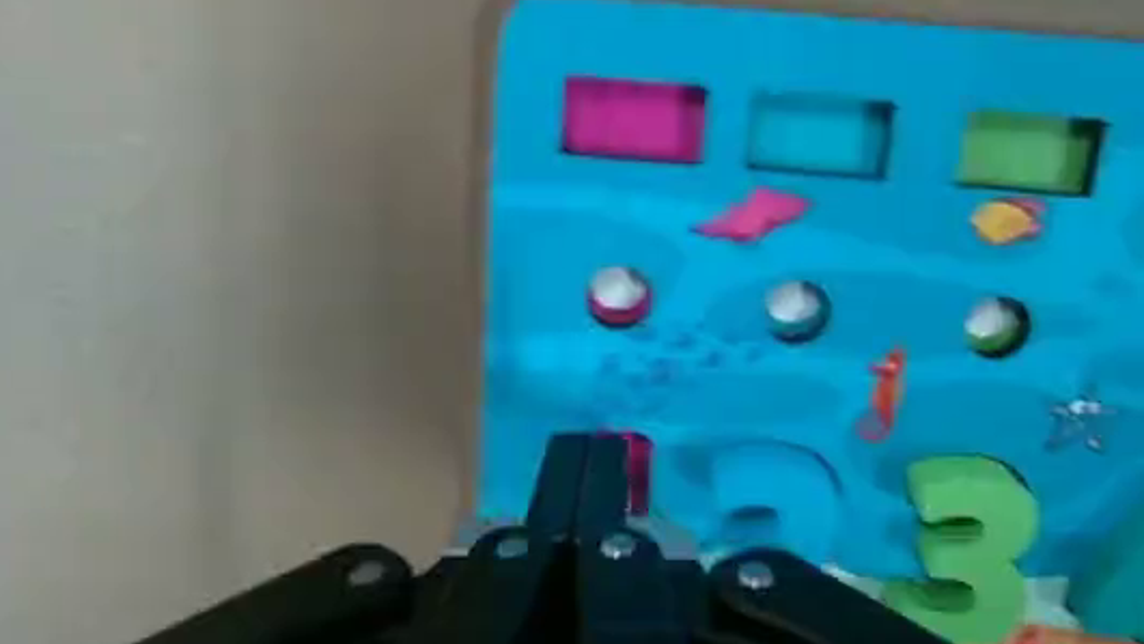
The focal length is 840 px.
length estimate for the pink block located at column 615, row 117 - 2.5 cm
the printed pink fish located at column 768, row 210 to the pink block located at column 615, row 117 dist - 3.2 cm
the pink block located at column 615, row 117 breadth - 1.4 cm
